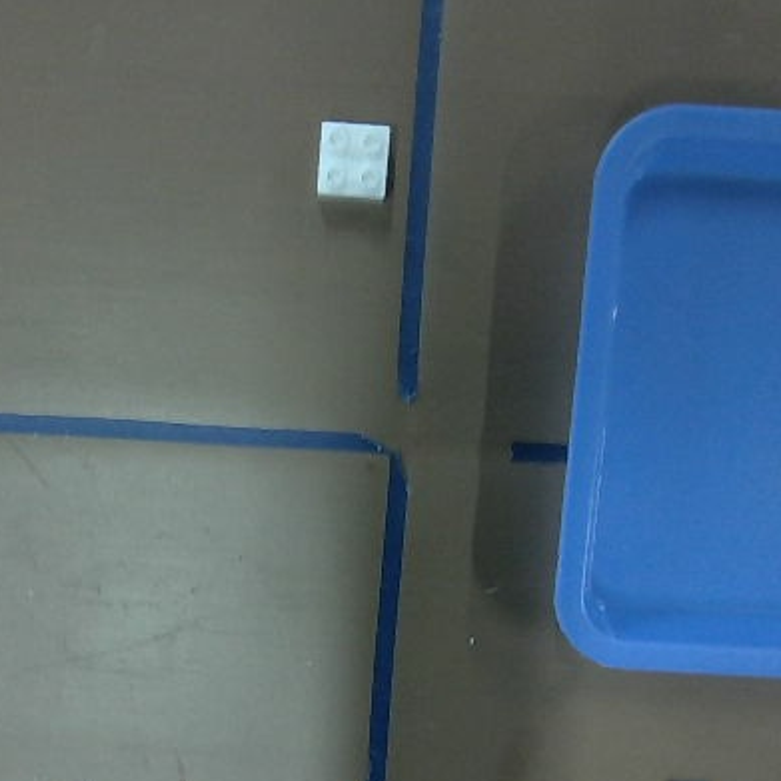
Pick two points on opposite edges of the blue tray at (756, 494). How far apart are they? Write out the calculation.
Actual size ≈ 26.2 cm
Edges: (748, 674), (775, 111)
Apparent size = sqrt((775 - 748)^2 + (674 - 111)^2) = 564 px
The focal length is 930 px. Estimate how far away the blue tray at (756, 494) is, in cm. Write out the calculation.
Distance from the camera = focal length * actual size / apparent size = 930 * 26.2 / 564 = 43.2 cm
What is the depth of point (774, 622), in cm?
47.7
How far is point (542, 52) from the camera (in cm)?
43.7
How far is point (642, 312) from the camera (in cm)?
45.4
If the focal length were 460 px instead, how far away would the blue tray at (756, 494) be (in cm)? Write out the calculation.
Distance from the camera = focal length * actual size / apparent size = 460 * 26.2 / 564 = 21.4 cm
